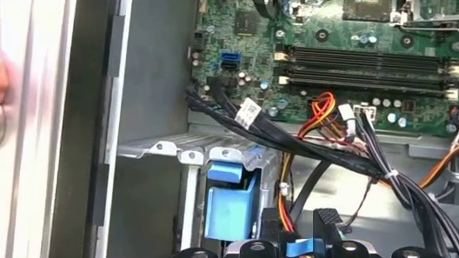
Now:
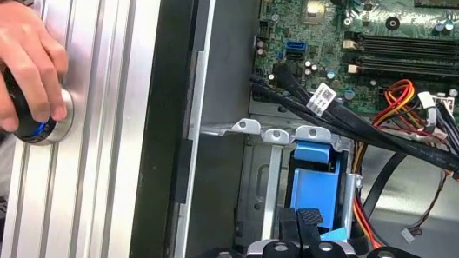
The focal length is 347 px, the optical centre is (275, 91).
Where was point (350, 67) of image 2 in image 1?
[281, 78]
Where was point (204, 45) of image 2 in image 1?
[119, 70]
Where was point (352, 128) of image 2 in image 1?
[277, 140]
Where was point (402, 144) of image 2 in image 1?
[324, 154]
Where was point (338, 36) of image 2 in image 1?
[271, 47]
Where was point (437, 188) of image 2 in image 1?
[365, 188]
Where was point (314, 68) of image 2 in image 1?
[247, 79]
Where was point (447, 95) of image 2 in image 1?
[370, 104]
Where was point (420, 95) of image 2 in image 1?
[340, 107]
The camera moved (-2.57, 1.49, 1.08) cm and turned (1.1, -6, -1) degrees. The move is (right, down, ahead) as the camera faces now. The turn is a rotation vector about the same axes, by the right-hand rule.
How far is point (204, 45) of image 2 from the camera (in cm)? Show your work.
In image 1: (119, 70)
Lens distortion: small
Without the rotation = (119, 70) rotated by (-1.1, 6, 1) degrees = (161, 75)
Parallax in x = 161 - 204 = -43 px
Pixels from centre = 161 - 275 = -114 px
Depth = (focal length * move right - pixels from centre * move ahead) / parallax = (347 * (-2.57) - (-114) * 1.08) / (-43) = (-891.79 - (-123.12)) / (-43) = -768.67 / (-43) = 17.9 cm
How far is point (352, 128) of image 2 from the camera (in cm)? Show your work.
In image 1: (277, 140)
Lens distortion: small
Without the rotation = (277, 140) rotated by (-1.1, 6, 1) degrees = (313, 147)
Parallax in x = 313 - 352 = -39 px
Pixels from centre = 313 - 275 = 38 px
Depth = (focal length * move right - pixels from centre * move ahead) / parallax = (347 * (-2.57) - 38 * 1.08) / (-39) = (-891.79 - 41.04) / (-39) = -932.83 / (-39) = 23.9 cm
